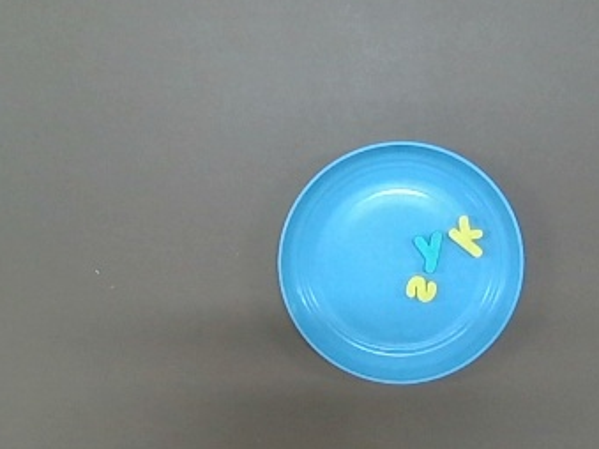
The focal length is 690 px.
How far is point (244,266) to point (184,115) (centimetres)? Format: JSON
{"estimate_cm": 13.6}
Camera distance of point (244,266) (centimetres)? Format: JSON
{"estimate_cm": 58.6}
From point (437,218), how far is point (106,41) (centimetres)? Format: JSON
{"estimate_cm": 31.1}
